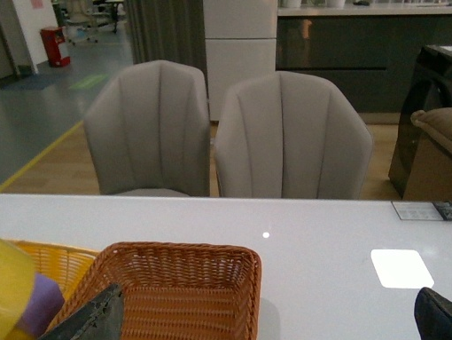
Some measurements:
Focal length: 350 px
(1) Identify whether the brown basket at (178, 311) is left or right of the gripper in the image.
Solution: For the brown basket at (178, 311), it's left.
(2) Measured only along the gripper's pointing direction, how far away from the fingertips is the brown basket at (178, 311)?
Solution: 29.6 centimeters or so.
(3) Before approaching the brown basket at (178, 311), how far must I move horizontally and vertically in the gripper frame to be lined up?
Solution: It's 9.8 centimeters to the left and 30.1 centimeters down in the gripper's frame.
